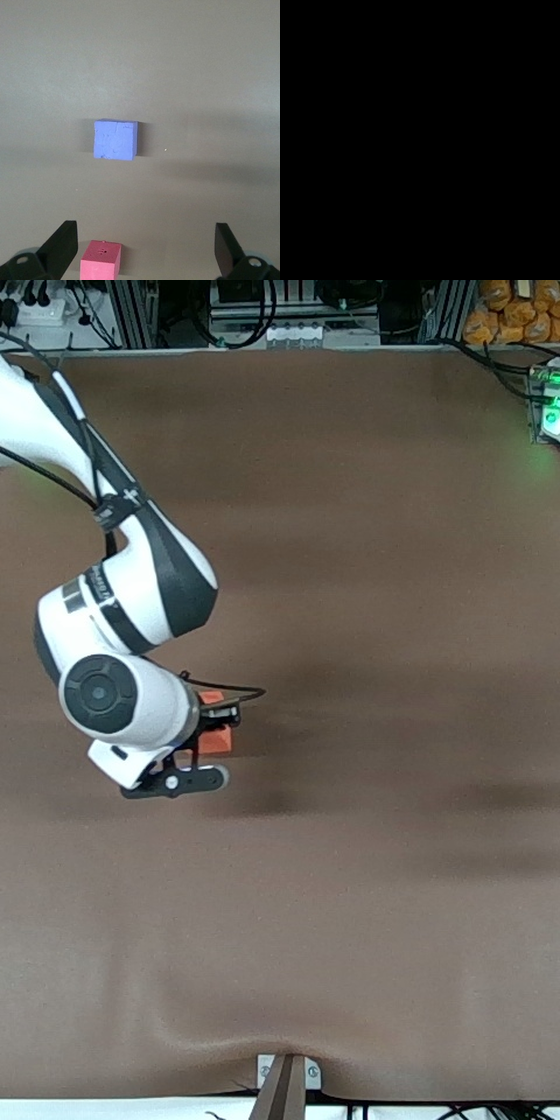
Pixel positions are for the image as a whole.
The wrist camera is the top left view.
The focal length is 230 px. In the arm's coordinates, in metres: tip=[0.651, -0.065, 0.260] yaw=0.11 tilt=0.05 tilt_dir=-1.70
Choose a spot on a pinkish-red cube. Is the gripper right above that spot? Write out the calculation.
Pinkish-red cube: at (101, 264)
Going straight down, the gripper lands at: (157, 162)
Offset right in the picture ≈ -0.097 m
Offset up in the picture ≈ -0.167 m
Picture right, in the arm's axes = (cos(yaw), sin(yaw)) = (cos(0.11), sin(0.11)) = (0.994, 0.110)
Picture up, in the arm's axes = (-sin(yaw), cos(yaw)) = (-0.110, 0.994)
Move = offset right · picture right + offset up · picture up = -0.097 · (0.994, 0.110) + (-0.167) · (-0.110, 0.994) = (-0.078, -0.177) m
New position = tip + move = (0.651, -0.065) + (-0.078, -0.177) = (0.573, -0.242) m
Distance to move = √((-0.078)² + (-0.177)²) = 0.193 m
Lined up (within 0.02 m)? 0.193 ≥ 0.02, so no
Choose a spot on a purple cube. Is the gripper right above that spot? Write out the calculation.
Purple cube: at (116, 140)
Going straight down, the gripper lands at: (157, 162)
Offset right in the picture ≈ -0.060 m
Offset up in the picture ≈ 0.047 m
Picture right, in the arm's axes = (cos(yaw), sin(yaw)) = (cos(0.11), sin(0.11)) = (0.994, 0.110)
Picture up, in the arm's axes = (-sin(yaw), cos(yaw)) = (-0.110, 0.994)
Move = offset right · picture right + offset up · picture up = -0.060 · (0.994, 0.110) + 0.047 · (-0.110, 0.994) = (-0.065, 0.040) m
New position = tip + move = (0.651, -0.065) + (-0.065, 0.040) = (0.586, -0.025) m
Distance to move = √((-0.065)² + 0.040²) = 0.076 m
Lined up (within 0.02 m)? 0.076 ≥ 0.02, so no
